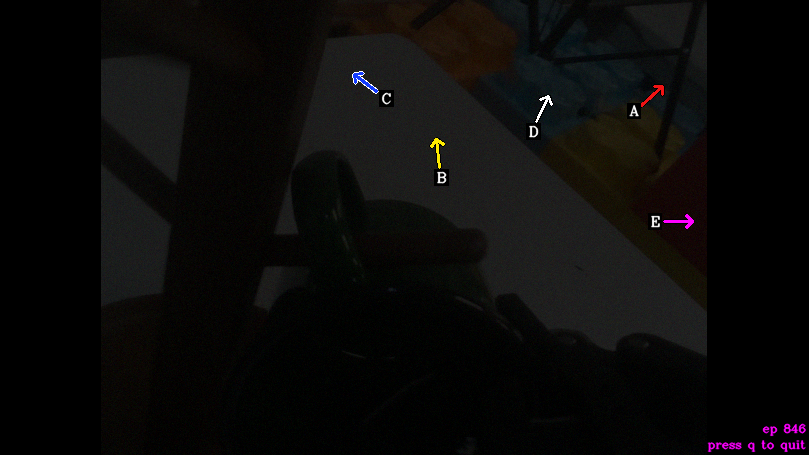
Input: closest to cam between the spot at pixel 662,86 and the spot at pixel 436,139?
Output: The spot at pixel 436,139
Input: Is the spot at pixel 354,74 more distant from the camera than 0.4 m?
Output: Yes
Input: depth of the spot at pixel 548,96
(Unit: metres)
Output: 0.877 m
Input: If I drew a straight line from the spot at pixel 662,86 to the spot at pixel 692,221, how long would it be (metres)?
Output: 0.555 m
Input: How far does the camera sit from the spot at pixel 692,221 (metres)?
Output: 0.772 m
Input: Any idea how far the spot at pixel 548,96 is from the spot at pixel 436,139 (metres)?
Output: 0.396 m
